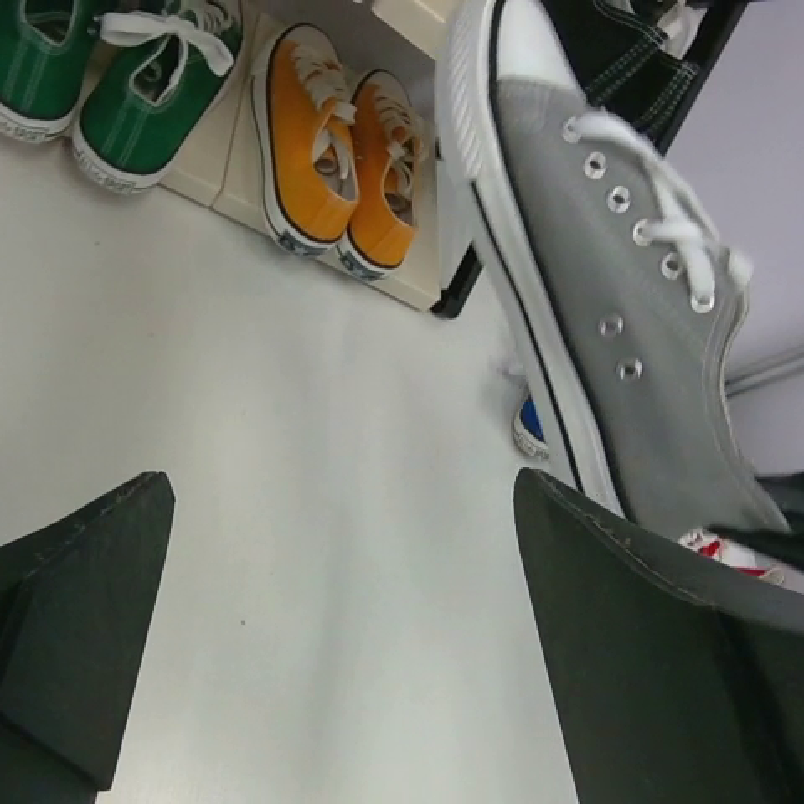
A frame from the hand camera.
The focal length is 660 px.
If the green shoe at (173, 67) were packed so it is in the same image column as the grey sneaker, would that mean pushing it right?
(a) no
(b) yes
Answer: (b) yes
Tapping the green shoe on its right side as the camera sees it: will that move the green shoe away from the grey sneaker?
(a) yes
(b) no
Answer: (a) yes
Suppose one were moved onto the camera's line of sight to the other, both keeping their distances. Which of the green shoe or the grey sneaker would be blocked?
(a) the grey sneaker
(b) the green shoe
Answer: (b) the green shoe
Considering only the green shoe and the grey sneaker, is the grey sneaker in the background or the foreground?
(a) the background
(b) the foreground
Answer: (b) the foreground
